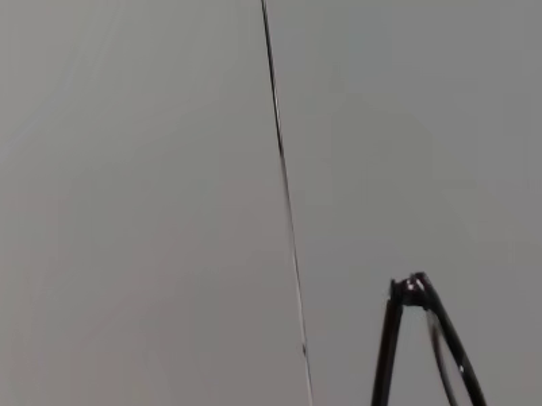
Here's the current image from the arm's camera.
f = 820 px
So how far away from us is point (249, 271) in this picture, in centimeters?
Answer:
78.2
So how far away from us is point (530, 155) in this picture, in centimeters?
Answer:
80.8
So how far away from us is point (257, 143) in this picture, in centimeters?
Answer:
81.4
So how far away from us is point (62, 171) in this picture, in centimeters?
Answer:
80.9
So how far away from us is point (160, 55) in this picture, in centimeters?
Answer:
83.8
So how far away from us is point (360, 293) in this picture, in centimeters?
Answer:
77.7
